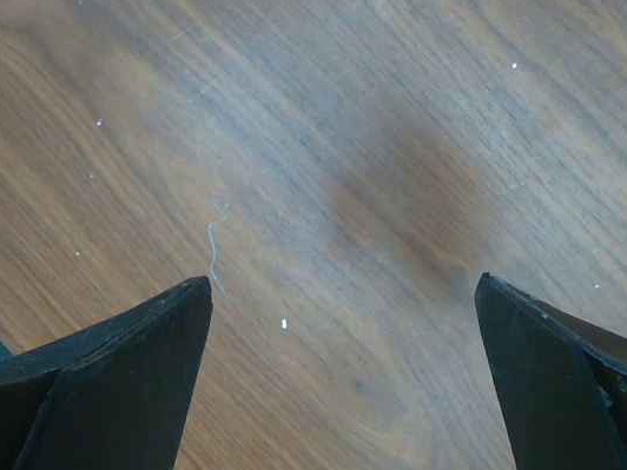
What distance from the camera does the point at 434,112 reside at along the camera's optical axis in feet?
0.714

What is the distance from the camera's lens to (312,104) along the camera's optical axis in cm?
23.2

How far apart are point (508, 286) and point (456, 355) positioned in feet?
0.402

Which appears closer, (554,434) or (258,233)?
(554,434)

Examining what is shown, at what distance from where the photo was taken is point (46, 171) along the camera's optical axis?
0.278 meters

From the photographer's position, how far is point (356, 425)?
261 mm

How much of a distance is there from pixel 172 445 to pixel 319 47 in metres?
0.183

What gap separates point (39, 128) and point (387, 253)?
0.210 metres

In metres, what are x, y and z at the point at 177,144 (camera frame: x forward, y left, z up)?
(0.254, 0.073, 0.049)

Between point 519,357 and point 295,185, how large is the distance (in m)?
0.155

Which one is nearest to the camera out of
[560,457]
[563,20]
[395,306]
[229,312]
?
[560,457]

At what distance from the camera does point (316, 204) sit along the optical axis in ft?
0.792

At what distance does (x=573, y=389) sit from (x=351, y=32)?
189mm

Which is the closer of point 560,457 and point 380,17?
point 560,457

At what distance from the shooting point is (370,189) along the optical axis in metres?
0.233

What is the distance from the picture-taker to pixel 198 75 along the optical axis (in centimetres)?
24.4

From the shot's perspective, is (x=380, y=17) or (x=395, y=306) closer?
(x=380, y=17)

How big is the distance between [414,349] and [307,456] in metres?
0.094

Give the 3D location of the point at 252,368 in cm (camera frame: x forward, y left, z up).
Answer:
(27.0, 3.5, -7.6)

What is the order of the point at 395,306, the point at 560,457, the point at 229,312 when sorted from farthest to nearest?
1. the point at 229,312
2. the point at 395,306
3. the point at 560,457

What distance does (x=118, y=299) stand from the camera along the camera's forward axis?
28.3cm

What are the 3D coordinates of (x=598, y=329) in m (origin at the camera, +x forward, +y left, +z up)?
(0.095, -0.061, -0.020)

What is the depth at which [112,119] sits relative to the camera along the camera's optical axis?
261mm
